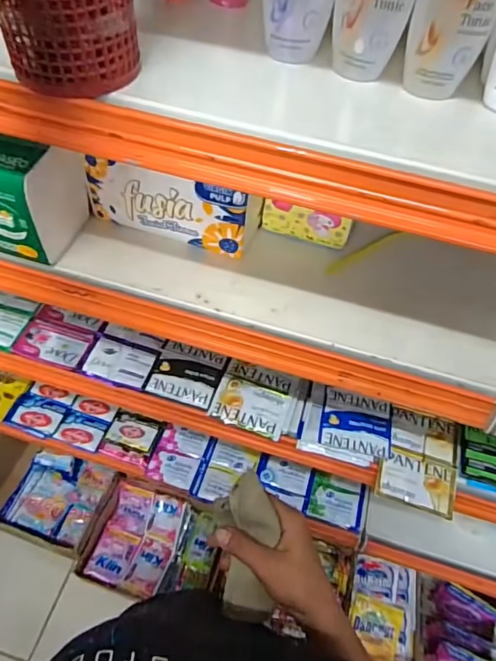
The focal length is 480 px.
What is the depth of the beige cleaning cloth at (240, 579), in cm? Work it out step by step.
Edge pixels: (245, 471), (260, 622)
Physical size ≈ 13.5 cm
Size in pixels = √((260 - 245)² + (622 - 471)²) = 152 px
Depth = focal length · physical size / size in pixels = 480 · 13.5 / 152 = 42.6 cm
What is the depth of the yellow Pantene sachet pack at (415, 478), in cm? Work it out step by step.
Edge pixels: (378, 468), (455, 495)
Physical size ≈ 10.0 cm
Size in pixels = √((455 - 378)² + (495 - 468)²) = 82 px
Depth = focal length · physical size / size in pixels = 480 · 10.0 / 82 = 58.5 cm
